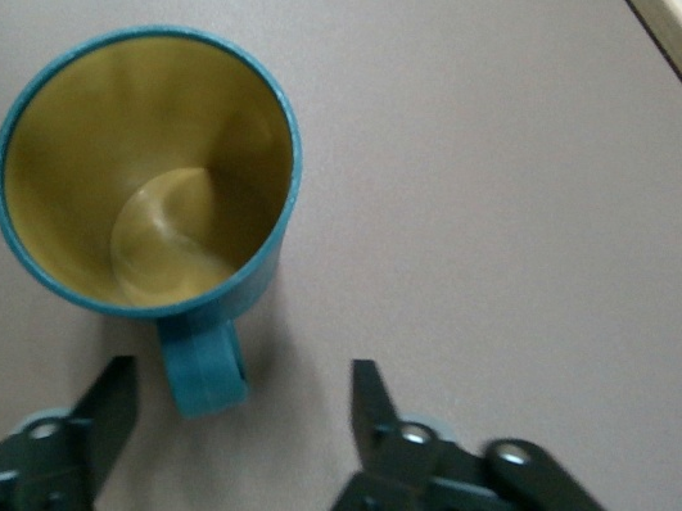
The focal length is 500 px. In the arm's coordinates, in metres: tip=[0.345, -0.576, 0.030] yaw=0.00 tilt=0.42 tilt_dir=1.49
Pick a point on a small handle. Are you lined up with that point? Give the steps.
Small handle: pixel (203, 369)
Going straight down, the gripper lands at: (243, 396)
Gap right in the picture ≈ -0.008 m
Gap up in the picture ≈ 0.008 m
Picture right, in the arm's axes = (cos(yaw), sin(yaw)) = (cos(0.00), sin(0.00)) = (1.000, 0.000)
Picture up, in the arm's axes = (-sin(yaw), cos(yaw)) = (0.000, 1.000)
Move = gap right × picture right + gap up × picture up = -0.008 × (1.000, 0.000) + 0.008 × (0.000, 1.000) = (-0.008, 0.008) m
Goal = tip + move = (0.345, -0.576) + (-0.008, 0.008) = (0.337, -0.568) m
Distance to move = √((-0.008)² + 0.008²) = 0.011 m
Lined up (within 0.02 m)? 0.011 < 0.02, so yes
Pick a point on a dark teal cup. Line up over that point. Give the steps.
Dark teal cup: pixel (150, 171)
Going straight down, the gripper lands at: (243, 396)
Gap right in the picture ≈ -0.041 m
Gap up in the picture ≈ 0.090 m
Picture right, in the arm's axes = (cos(yaw), sin(yaw)) = (cos(0.00), sin(0.00)) = (1.000, 0.000)
Picture up, in the arm's axes = (-sin(yaw), cos(yaw)) = (0.000, 1.000)
Move = gap right × picture right + gap up × picture up = -0.041 × (1.000, 0.000) + 0.090 × (0.000, 1.000) = (-0.041, 0.090) m
Goal = tip + move = (0.345, -0.576) + (-0.041, 0.090) = (0.304, -0.486) m
Distance to move = √((-0.041)² + 0.090²) = 0.099 m
Lined up to begin with (within 0.02 m)? 0.099 ≥ 0.02, so no
